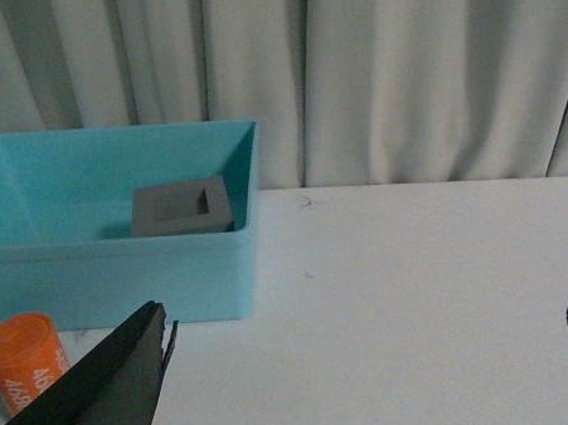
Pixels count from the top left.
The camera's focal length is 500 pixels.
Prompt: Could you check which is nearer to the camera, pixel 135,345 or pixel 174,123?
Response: pixel 135,345

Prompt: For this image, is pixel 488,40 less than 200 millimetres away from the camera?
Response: Nope.

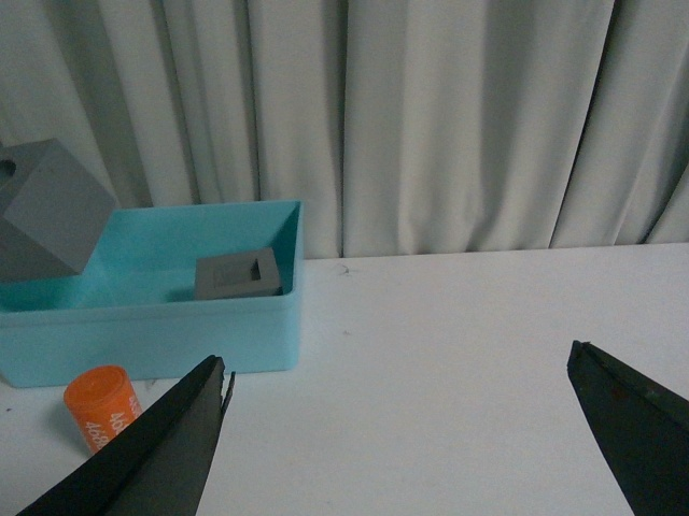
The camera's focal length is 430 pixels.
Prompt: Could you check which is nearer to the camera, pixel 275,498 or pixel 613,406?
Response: pixel 613,406

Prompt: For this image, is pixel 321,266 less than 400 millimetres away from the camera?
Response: Nope.

